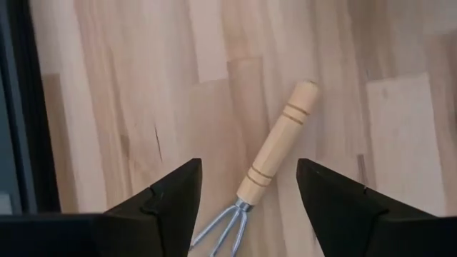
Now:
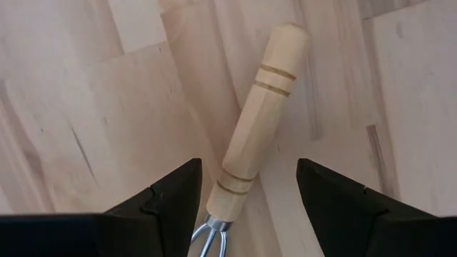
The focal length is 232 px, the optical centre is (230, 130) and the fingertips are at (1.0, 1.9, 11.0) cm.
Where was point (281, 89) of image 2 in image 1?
[298, 120]
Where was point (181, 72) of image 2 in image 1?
[234, 100]
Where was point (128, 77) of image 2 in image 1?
[198, 98]
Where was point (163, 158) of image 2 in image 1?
[212, 153]
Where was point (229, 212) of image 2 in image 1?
[252, 197]
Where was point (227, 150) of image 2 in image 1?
[257, 154]
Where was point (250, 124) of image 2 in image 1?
[275, 140]
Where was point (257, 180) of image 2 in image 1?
[274, 178]
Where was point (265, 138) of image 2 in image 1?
[284, 151]
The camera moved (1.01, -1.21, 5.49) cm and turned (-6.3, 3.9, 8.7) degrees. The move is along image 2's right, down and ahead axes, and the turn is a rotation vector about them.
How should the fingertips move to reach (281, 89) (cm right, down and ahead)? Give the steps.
In image 1: (298, 120)
Lens distortion: small
With the camera's turn undone = (298, 120) rotated by (6.3, -3.9, -8.7) degrees = (278, 86)
Shift in x = 278 - 281 = -3 px, too small to triangulate
Depth by eye ≈ 9.8 cm
Right of the camera = (x - centre x) · depth / focal length = (281 - 230) · 9.8 / 232 = 2.2 cm
Down from the camera = (y - centre y) · depth / focal length = (89 - 130) · 9.8 / 232 = -1.7 cm
Offset = (right, down, depth) - fingertips = (2.2, -1.7, 9.8) - (1.0, 1.9, 11.0) = (1.2, -3.6, -1.2) cm
Would the fingertips close on that exact spot? no
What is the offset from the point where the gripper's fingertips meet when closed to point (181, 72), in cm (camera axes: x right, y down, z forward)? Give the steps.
In image 1: (234, 100)
Lens distortion: small
With the camera's turn undone = (234, 100) rotated by (6.3, -3.9, -8.7) degrees = (212, 75)
Shift in x = 212 - 181 = 31 px
Pixels from centre = 212 - 230 = -18 px
Depth = (focal length · move right - pixels from centre · move ahead) / shift = (232 · 1.01 - (-18) · 5.49) / 31 = (234.32 - (-98.82)) / 31 = 333.14 / 31 = 10.7 cm
Right of the camera = (x - centre x) · depth / focal length = (181 - 230) · 10.7 / 232 = -2.3 cm
Down from the camera = (y - centre y) · depth / focal length = (72 - 130) · 10.7 / 232 = -2.7 cm
Offset = (right, down, depth) - fingertips = (-2.3, -2.7, 10.7) - (1.0, 1.9, 11.0) = (-3.3, -4.6, -0.3) cm
Would the fingertips close on that exact spot? no
